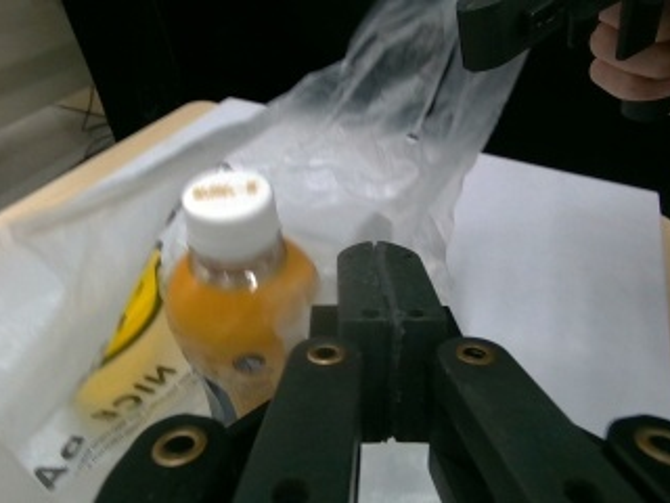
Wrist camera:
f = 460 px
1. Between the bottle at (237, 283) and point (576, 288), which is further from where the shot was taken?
point (576, 288)
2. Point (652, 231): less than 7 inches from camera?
nope
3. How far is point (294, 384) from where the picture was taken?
2.6 inches
